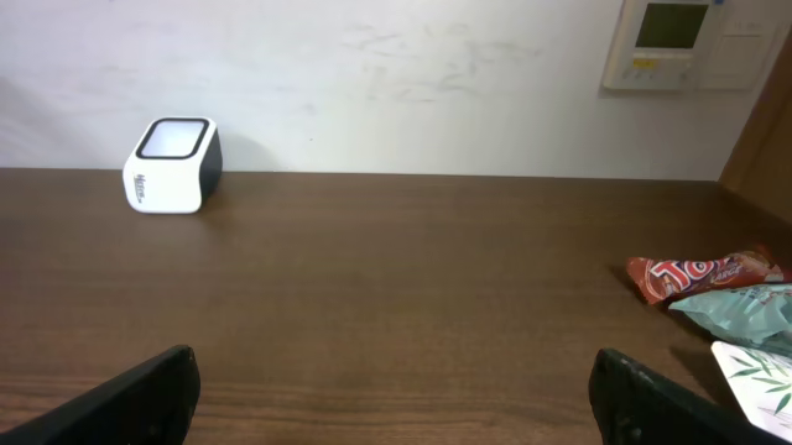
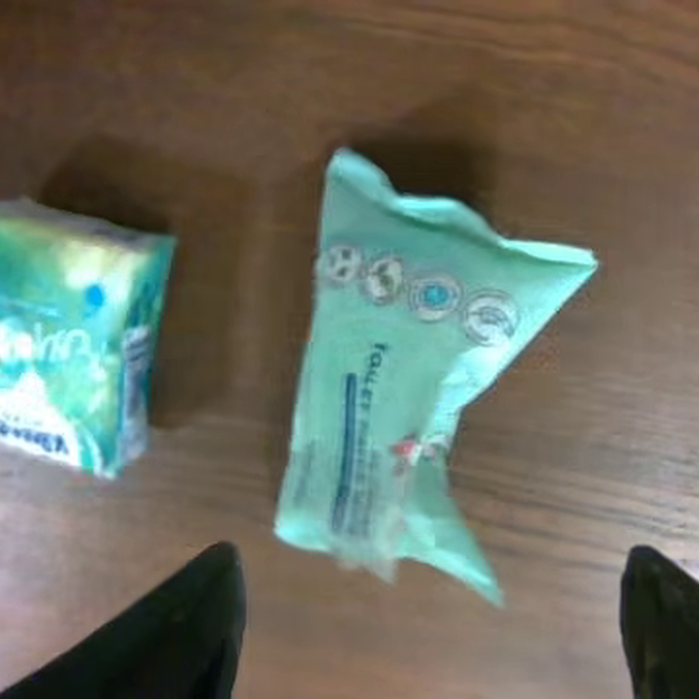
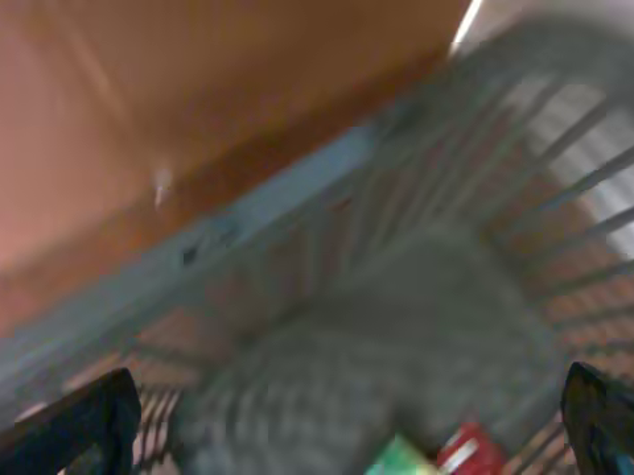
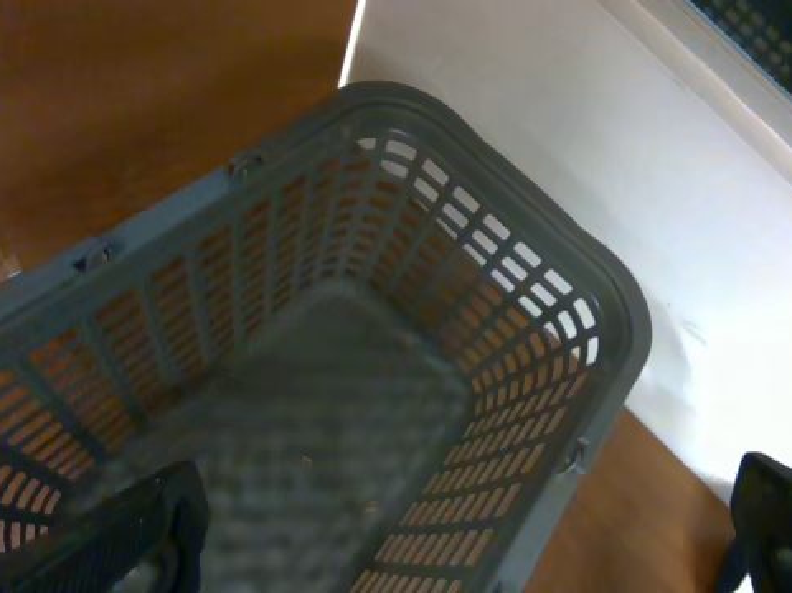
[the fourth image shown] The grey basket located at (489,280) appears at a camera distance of 50 cm.
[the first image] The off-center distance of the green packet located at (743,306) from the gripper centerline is 26 cm right.
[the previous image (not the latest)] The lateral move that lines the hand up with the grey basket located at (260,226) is 4 cm left.
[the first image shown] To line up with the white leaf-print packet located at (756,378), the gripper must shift right.
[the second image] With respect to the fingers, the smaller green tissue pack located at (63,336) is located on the left.
